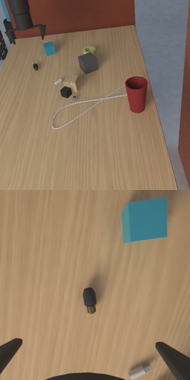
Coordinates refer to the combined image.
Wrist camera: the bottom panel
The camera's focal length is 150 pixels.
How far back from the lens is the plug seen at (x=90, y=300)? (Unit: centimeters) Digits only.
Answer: 20.7
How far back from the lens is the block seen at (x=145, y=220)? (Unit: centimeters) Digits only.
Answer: 16.3
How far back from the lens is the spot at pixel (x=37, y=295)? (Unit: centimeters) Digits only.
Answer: 22.3
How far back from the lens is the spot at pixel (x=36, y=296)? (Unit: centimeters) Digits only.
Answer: 22.4
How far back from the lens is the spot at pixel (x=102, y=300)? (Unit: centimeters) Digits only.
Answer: 22.6
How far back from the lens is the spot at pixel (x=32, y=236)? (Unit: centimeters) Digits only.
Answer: 20.3
